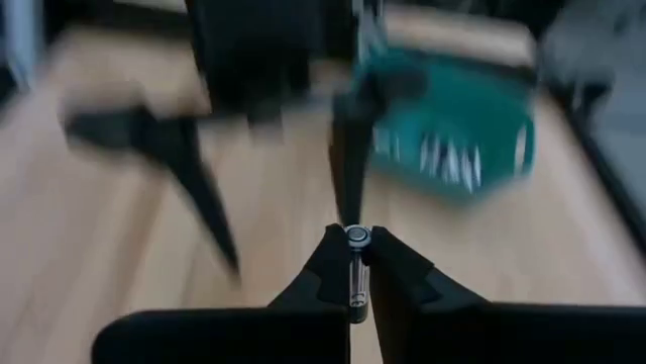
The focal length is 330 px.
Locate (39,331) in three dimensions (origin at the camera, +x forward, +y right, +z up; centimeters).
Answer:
(22.8, -20.1, -10.3)

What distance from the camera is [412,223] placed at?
321 millimetres

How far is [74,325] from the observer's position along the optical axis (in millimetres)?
233

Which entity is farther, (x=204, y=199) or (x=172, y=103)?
(x=172, y=103)

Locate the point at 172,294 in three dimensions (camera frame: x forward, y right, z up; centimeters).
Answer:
(25.4, -12.0, -8.6)

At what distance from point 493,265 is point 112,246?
0.340 m

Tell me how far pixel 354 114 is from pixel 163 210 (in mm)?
207

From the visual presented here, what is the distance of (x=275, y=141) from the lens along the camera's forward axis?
0.343m

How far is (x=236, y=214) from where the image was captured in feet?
0.969

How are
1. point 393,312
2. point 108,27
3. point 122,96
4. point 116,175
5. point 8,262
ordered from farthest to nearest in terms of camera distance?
point 108,27 > point 122,96 > point 116,175 > point 8,262 > point 393,312

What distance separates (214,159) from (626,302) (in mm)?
427

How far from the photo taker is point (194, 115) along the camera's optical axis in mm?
161

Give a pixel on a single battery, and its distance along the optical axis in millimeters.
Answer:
[355, 238], 96 millimeters

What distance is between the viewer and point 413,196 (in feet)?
1.105

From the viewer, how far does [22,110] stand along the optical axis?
1.019 ft

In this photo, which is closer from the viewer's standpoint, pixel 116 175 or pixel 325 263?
pixel 325 263

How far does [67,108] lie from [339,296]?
0.377 m

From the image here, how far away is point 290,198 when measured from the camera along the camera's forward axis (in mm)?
313
